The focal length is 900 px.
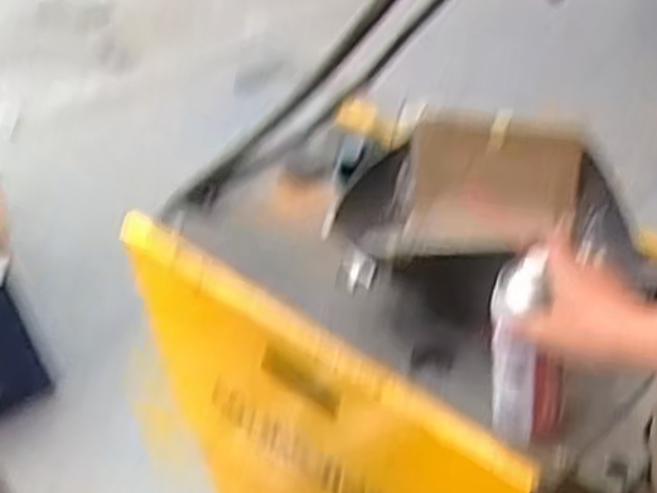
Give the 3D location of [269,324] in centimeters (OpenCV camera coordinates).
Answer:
(-6.0, 8.1, 93.6)

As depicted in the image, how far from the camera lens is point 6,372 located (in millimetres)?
1768

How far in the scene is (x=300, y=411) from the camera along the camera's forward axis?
36.80 inches

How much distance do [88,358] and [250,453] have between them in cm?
84.7

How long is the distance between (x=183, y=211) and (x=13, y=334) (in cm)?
81.4

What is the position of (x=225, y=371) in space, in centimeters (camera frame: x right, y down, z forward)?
(-12.0, 14.6, 106.5)

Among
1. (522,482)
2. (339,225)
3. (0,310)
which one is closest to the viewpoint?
(522,482)

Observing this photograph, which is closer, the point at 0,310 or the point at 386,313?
the point at 386,313

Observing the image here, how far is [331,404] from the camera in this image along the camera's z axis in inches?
35.47

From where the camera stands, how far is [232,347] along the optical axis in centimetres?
100.6

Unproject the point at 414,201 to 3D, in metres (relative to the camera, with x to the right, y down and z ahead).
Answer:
(0.095, -0.050, 0.995)

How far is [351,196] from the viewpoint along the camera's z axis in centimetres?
104.6

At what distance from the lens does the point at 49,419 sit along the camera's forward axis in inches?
72.73

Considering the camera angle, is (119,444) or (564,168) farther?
(119,444)

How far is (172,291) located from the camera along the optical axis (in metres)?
1.057

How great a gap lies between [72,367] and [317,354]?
1.120 metres

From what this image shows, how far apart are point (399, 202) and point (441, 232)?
0.194 ft

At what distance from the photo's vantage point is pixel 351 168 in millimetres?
1131

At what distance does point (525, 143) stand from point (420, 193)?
0.424ft

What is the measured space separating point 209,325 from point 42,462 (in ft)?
3.168

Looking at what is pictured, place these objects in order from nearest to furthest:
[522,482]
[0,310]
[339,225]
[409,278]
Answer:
[522,482] → [409,278] → [339,225] → [0,310]

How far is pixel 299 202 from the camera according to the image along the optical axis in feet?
3.716

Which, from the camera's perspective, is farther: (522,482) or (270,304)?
(270,304)
